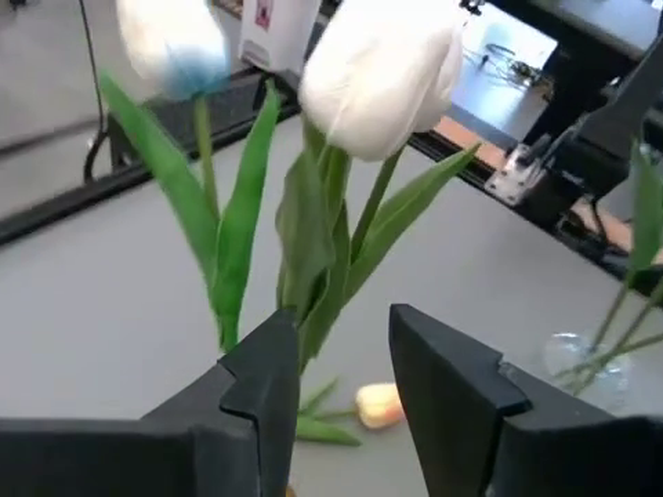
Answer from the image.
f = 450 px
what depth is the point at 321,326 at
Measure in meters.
0.171 m
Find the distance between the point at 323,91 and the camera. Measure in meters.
0.114 m
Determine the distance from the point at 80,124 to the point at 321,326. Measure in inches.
75.8 in
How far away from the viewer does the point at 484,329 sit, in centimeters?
47.8 cm
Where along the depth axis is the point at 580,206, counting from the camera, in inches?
25.6 in
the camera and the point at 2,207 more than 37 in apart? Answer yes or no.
yes
